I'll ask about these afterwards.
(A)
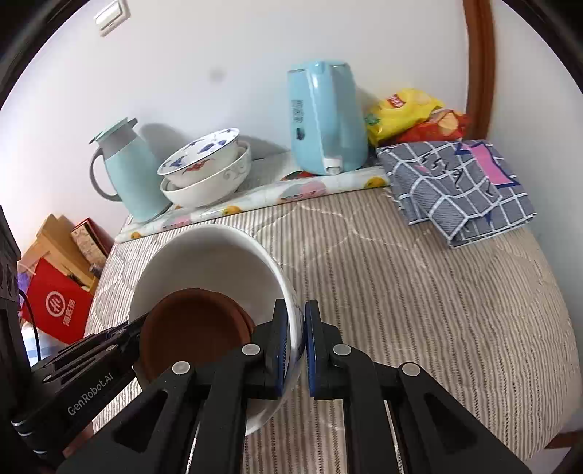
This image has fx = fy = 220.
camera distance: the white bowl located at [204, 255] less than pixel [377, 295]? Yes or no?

Yes.

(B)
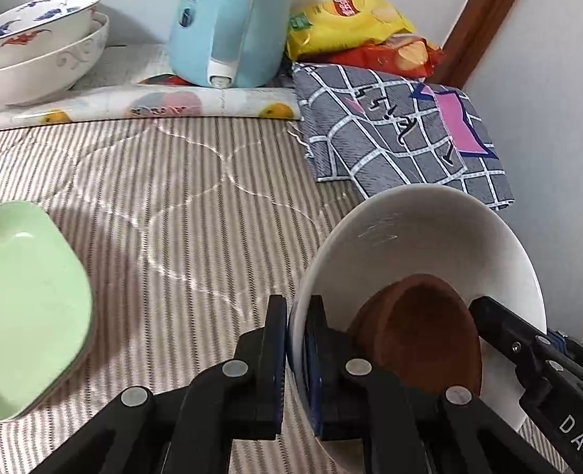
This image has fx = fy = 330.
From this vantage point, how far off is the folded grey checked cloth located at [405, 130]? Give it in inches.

13.2in.

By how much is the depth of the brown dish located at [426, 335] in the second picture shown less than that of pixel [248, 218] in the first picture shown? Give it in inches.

9.6in.

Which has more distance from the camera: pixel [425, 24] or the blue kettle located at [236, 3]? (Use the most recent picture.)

Pixel [425, 24].

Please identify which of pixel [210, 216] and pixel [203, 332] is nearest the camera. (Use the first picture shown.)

Pixel [203, 332].

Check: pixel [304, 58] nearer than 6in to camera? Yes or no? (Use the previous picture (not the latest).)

No.

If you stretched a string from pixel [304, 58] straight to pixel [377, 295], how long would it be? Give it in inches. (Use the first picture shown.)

17.9in.

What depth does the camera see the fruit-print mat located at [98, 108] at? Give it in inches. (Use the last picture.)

10.7in.

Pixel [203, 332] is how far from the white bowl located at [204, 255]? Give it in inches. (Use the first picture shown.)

1.9in.

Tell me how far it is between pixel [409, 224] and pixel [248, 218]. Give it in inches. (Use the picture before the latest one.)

10.1in.

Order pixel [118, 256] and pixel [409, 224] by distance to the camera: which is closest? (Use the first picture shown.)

Pixel [409, 224].

